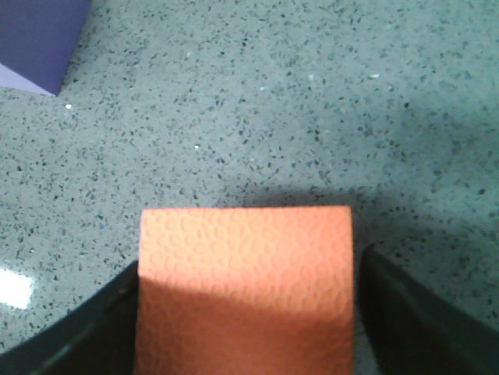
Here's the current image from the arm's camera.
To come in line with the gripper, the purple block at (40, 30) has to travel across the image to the right.
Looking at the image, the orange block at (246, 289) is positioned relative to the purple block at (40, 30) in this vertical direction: down.
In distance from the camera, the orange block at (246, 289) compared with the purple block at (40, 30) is closer.
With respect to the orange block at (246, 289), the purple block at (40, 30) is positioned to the left in the frame.
